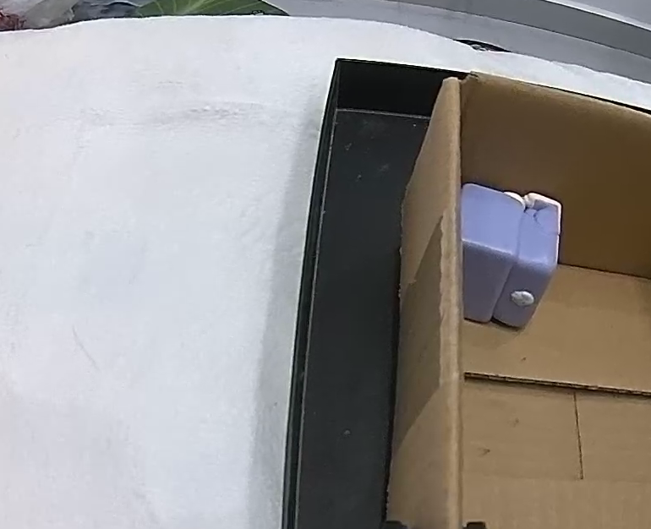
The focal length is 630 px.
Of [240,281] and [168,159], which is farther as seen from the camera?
[168,159]

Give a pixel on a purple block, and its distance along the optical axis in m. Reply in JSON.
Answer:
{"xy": [509, 264], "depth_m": 0.239}

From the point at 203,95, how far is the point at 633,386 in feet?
0.899

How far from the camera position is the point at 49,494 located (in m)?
0.213

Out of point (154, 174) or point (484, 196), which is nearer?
point (484, 196)

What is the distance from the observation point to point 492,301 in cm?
25.4

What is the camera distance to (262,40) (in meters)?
0.387

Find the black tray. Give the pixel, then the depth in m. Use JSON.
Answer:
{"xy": [342, 298], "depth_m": 0.276}

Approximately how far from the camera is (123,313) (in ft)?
0.867

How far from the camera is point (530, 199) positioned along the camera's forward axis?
0.836 ft

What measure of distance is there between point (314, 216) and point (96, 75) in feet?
0.622

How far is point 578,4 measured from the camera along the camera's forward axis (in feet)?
4.287

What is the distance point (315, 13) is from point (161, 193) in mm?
1082

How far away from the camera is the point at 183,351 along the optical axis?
0.256 meters

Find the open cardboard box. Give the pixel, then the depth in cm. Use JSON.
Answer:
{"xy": [435, 298], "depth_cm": 17.9}

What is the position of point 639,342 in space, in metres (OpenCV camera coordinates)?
(0.145, 0.033, 0.267)

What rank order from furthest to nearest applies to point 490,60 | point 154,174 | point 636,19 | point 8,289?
point 636,19, point 490,60, point 154,174, point 8,289

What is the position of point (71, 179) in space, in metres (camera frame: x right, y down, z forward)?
(-0.133, -0.048, 0.309)

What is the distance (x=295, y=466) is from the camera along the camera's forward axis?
0.217 meters

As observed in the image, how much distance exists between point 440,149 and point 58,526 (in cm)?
19.3
